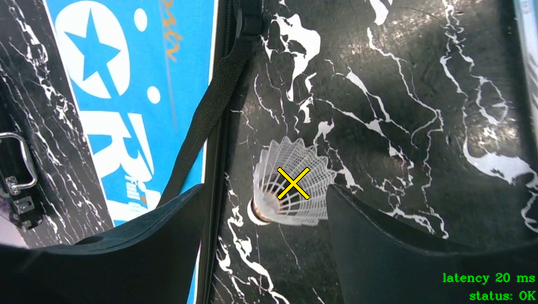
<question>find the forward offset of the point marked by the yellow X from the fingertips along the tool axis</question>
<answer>Approximately 4.3 cm</answer>
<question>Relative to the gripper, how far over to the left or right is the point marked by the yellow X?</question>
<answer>Right by 2.1 cm</answer>
